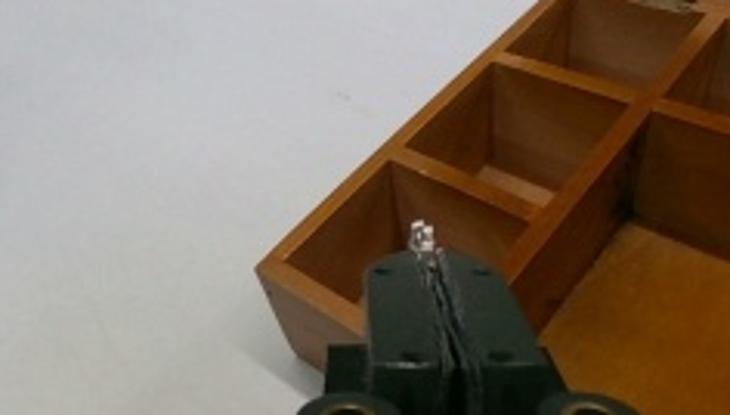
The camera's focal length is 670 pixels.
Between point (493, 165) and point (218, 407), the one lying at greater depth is point (493, 165).
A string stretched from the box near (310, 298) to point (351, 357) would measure 10 cm.
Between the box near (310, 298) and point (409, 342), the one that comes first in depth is point (409, 342).
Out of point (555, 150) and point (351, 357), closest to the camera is point (351, 357).
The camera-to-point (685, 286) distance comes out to 23 cm.
